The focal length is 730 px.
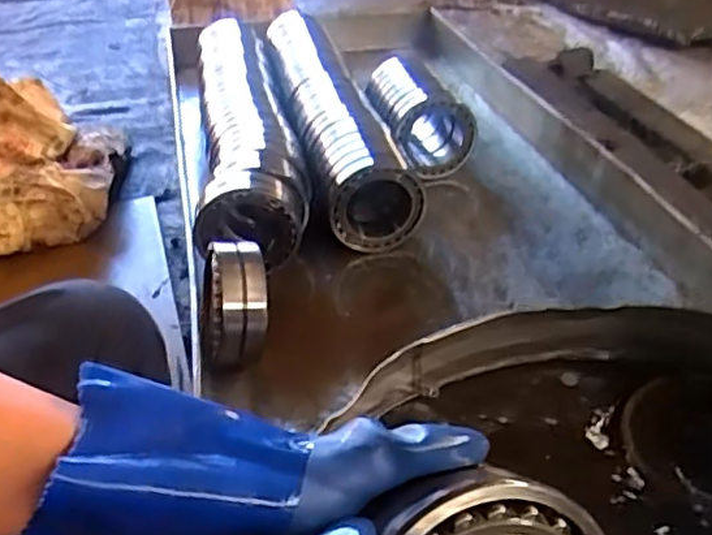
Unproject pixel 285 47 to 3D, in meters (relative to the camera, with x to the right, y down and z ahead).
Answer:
(-0.161, -0.505, 1.689)

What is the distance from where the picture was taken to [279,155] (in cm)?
118.3

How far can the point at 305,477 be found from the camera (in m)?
0.347

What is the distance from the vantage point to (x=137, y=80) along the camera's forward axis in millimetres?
2171

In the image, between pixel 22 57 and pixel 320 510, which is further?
pixel 22 57

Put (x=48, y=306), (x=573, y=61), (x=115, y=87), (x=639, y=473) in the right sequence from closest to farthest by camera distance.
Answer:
(x=48, y=306) < (x=639, y=473) < (x=573, y=61) < (x=115, y=87)

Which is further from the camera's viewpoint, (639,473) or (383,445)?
(639,473)

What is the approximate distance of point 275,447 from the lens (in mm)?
352

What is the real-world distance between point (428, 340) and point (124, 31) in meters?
2.256

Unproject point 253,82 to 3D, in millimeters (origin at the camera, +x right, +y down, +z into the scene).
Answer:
(-201, -362, 1439)

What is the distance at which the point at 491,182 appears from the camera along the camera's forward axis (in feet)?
4.473

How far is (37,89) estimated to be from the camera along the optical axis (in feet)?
5.965

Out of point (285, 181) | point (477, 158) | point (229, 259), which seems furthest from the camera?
point (477, 158)

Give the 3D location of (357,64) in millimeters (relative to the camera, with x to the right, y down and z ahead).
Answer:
(4, -531, 1921)

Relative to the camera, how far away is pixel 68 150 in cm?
160.5

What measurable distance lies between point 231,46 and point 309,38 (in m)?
0.177

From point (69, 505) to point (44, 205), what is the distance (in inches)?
47.36

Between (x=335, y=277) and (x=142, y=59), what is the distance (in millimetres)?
1487

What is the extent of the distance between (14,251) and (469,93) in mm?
1001

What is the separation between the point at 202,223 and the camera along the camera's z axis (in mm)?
1108

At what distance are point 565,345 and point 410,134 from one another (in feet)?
2.508

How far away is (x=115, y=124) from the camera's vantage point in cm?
194.0

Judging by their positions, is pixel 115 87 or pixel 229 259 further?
pixel 115 87
